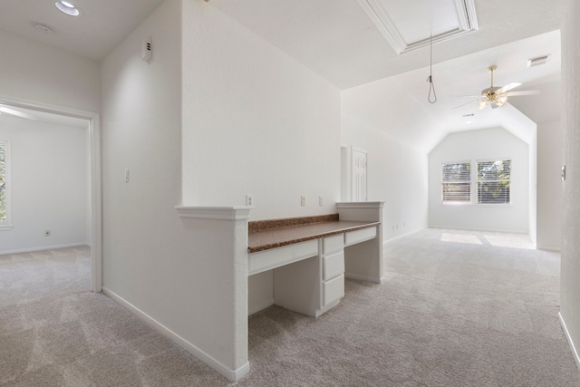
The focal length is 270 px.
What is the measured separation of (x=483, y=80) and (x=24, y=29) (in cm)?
609

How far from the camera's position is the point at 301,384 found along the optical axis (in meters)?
1.57

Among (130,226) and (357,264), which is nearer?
(130,226)

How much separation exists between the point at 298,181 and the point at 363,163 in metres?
3.04

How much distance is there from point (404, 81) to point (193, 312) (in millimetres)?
4591

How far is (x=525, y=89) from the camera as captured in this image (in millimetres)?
4801

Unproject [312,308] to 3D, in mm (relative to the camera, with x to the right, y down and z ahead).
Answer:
(197, 1023, 2443)

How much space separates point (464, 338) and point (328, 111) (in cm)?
281

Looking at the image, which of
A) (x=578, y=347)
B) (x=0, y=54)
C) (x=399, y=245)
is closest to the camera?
(x=578, y=347)

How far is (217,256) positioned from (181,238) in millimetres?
440

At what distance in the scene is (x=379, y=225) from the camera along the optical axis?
3.40m

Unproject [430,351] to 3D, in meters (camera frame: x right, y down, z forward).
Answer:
(0.97, 1.09, 1.90)

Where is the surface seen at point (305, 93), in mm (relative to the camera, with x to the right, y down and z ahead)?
(188, -1184, 3264)

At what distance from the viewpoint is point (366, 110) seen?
17.3 feet

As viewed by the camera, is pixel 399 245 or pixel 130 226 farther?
pixel 399 245

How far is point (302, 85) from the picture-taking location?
10.5ft

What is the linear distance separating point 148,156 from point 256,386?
1.90 metres

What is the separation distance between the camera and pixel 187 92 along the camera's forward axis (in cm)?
204

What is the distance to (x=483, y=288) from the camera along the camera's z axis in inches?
126

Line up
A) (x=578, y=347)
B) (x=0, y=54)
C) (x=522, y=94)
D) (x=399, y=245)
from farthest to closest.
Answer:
(x=399, y=245), (x=522, y=94), (x=0, y=54), (x=578, y=347)

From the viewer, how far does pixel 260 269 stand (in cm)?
180

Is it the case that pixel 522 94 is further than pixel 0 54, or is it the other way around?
pixel 522 94

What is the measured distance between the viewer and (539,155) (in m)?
5.41
